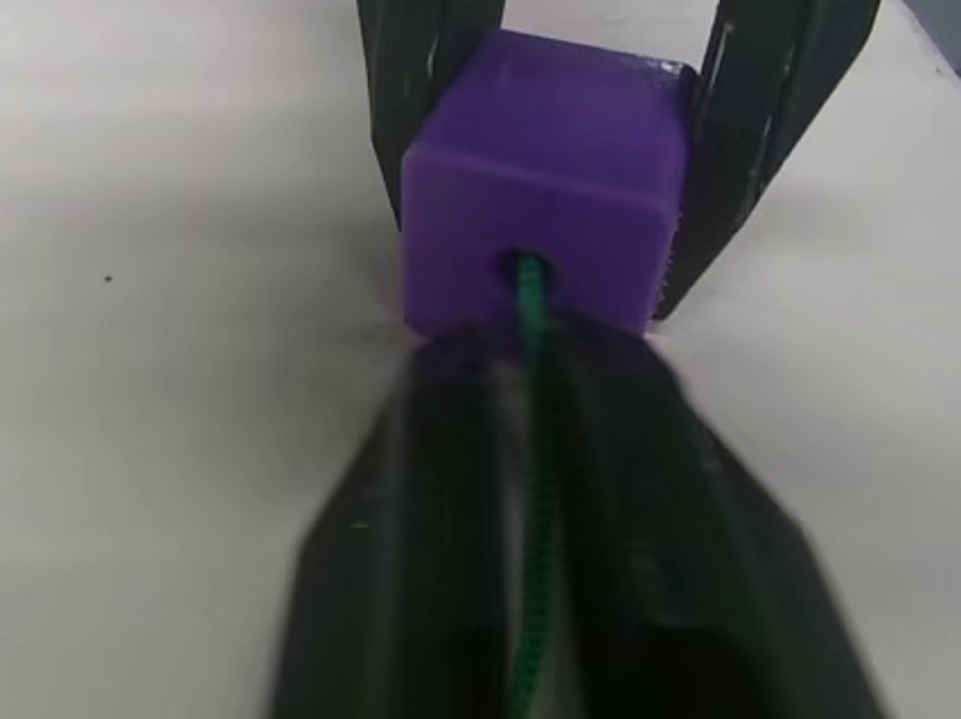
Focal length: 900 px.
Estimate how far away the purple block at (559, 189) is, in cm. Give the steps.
Actual size: about 2.9 cm
Opposite edges: (402, 179), (681, 198)
Size in the image = sqrt((681 - 402)^2 + (198 - 179)^2) = 280 px
Distance from the camera = focal length * actual size / size in the image = 900 * 2.9 / 280 = 9.3 cm
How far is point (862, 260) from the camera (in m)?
0.127
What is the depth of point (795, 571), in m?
0.063
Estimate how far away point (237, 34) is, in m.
0.157
